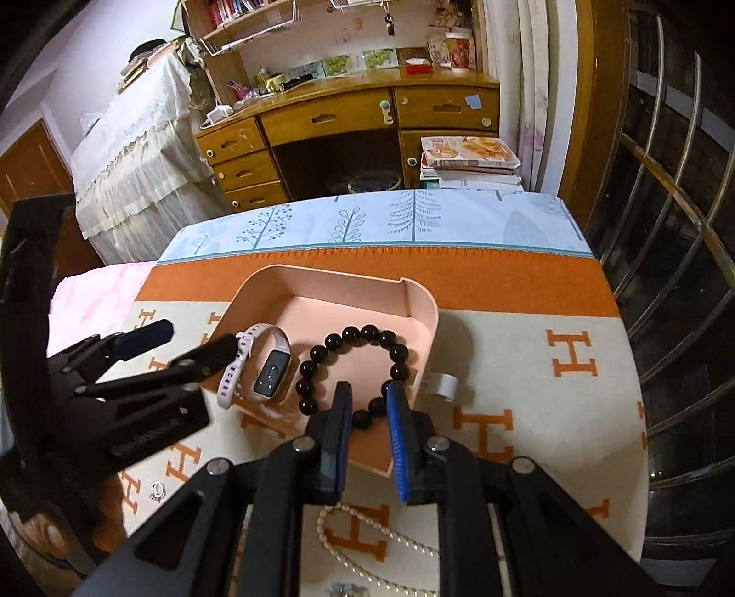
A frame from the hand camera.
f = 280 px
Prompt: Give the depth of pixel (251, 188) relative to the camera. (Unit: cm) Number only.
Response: 107.8

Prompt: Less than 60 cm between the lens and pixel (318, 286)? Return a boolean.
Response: true

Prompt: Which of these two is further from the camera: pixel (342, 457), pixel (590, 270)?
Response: pixel (590, 270)

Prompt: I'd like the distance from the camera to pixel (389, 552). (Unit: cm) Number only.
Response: 14.1

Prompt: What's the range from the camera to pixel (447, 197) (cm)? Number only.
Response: 33.6

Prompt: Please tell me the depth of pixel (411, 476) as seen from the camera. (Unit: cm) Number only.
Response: 6.9

